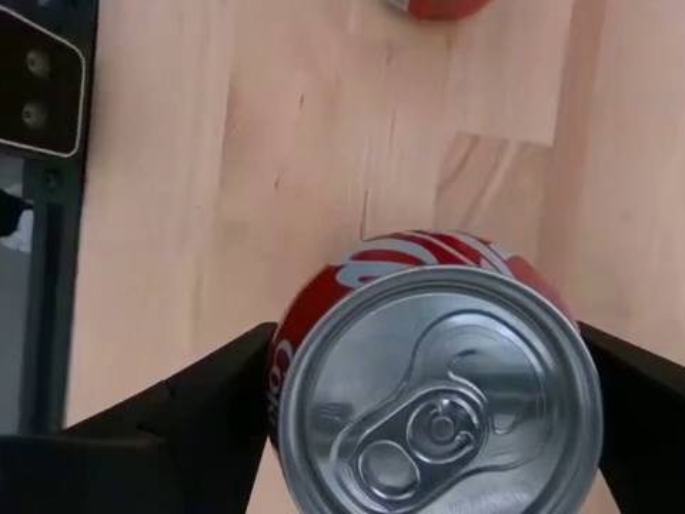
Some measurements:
Is it the case that point <72, 470> lies farther from the camera than point <655, 160>? True or false?
Answer: False.
Is it the case that point <463, 80> lies farther from the camera than point <219, 463>? True or false?
Answer: True.
Is it the case that point <558, 424> lies farther from the camera than point <59, 379>? True or false?
Answer: False.
Say the depth of point <93, 139>.
Answer: Approx. 20.4 cm.
distance point <59, 379> and point <655, 160>
Answer: Approx. 27.6 cm.
